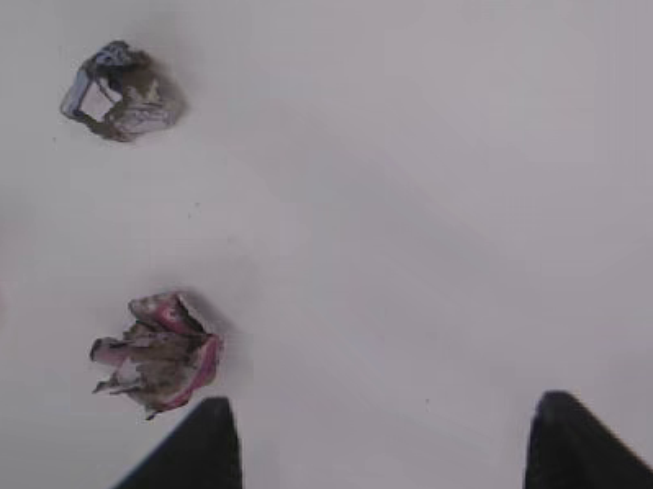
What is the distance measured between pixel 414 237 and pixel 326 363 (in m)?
0.057

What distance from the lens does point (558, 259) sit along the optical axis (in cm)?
29.4

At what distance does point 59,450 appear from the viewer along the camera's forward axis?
303 millimetres

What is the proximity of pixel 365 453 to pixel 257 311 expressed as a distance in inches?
2.62

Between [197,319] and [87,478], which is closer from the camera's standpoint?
[197,319]

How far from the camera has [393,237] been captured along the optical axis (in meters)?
0.297

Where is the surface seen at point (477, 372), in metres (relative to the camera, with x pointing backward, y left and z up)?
(-0.297, -0.056, -0.048)

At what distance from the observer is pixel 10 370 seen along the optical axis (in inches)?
11.93

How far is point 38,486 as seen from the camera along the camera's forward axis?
304mm

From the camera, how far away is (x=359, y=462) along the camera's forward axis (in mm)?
299

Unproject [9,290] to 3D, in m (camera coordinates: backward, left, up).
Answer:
(-0.302, 0.114, -0.017)

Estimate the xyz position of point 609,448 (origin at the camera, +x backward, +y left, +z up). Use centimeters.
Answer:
(-9.6, -3.5, -2.5)

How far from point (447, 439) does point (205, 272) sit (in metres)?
0.109

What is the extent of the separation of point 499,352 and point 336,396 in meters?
0.063

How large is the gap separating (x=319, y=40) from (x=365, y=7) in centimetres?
2.1

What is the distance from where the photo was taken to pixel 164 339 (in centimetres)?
27.8

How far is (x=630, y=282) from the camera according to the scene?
293 millimetres

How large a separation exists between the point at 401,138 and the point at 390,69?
2.6cm

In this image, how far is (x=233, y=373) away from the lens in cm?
30.0
